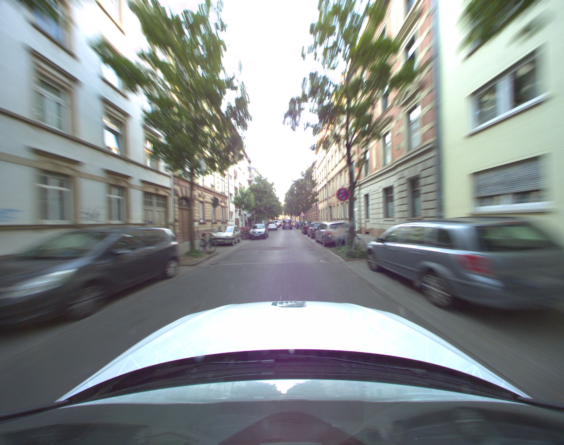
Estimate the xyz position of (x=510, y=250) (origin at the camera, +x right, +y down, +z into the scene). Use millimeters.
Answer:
(3095, 398, 2908)

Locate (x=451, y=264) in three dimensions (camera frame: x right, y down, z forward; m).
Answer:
(2.58, 0.66, 3.28)

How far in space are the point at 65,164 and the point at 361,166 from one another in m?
11.7

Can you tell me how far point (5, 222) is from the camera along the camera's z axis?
244 inches

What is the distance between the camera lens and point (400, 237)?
480 centimetres

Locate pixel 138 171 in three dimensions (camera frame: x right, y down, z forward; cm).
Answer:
(-831, -280, 1192)

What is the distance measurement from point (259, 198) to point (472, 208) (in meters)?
31.0

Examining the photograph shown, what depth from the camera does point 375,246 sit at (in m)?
6.02

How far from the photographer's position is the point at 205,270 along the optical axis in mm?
7293

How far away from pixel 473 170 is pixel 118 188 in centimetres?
1568

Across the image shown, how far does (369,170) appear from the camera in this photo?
54.5 ft

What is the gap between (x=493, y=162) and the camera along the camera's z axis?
6779mm

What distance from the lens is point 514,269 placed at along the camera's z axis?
9.39 feet

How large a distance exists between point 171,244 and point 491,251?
7201 millimetres

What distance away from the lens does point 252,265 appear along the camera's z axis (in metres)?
7.64

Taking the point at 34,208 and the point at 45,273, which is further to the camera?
the point at 34,208

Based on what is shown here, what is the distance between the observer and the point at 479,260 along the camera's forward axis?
296cm

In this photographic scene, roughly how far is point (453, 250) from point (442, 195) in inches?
284

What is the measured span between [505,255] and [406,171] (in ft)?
31.8

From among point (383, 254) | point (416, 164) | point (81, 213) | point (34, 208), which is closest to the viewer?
point (383, 254)

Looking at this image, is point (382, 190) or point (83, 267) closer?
point (83, 267)

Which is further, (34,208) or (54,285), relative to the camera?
(34,208)

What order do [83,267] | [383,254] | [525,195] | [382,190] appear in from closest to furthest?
1. [83,267]
2. [383,254]
3. [525,195]
4. [382,190]
